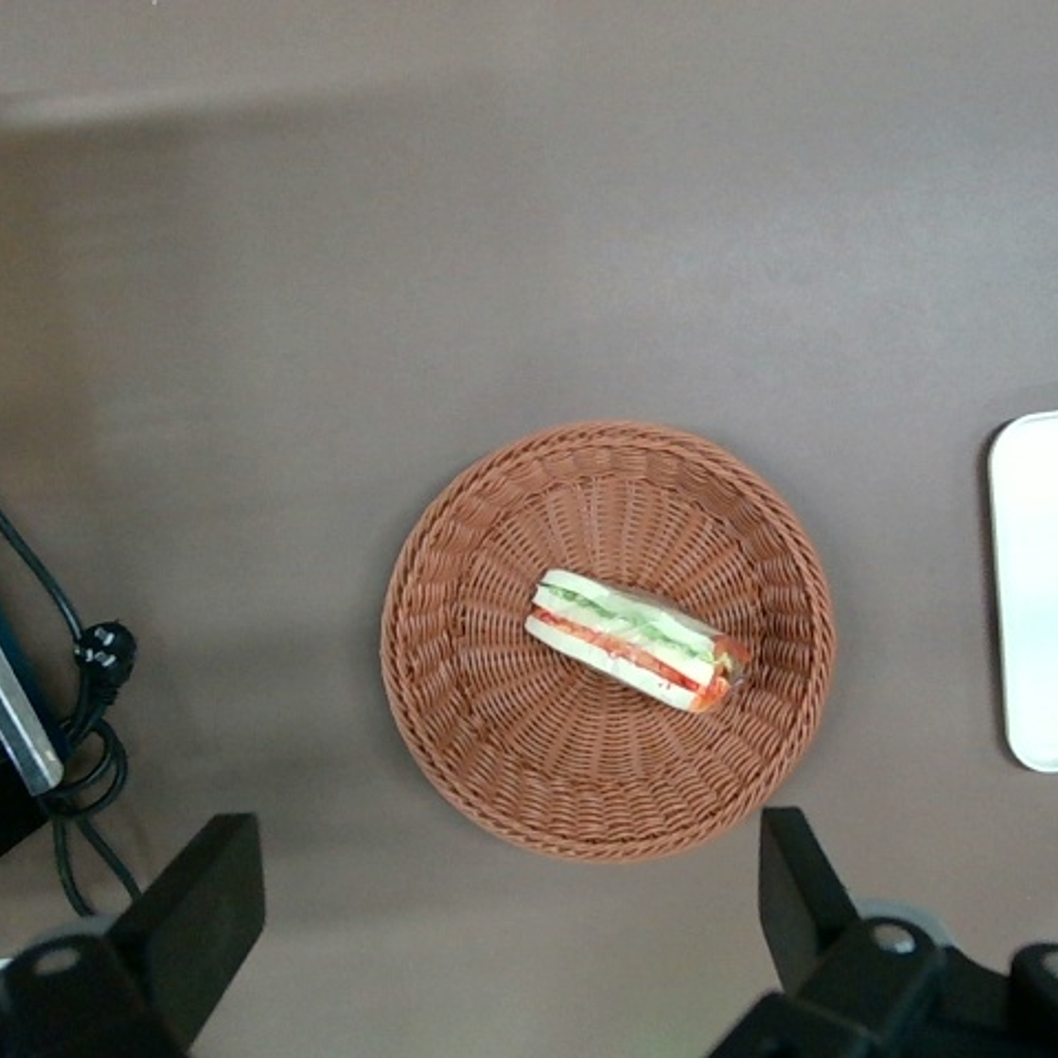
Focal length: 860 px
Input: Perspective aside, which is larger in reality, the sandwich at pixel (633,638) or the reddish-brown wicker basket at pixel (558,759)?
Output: the reddish-brown wicker basket
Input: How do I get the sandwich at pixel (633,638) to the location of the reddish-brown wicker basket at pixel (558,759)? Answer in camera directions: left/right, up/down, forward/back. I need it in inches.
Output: 2.0 in left / 3.8 in down / 3.5 in forward
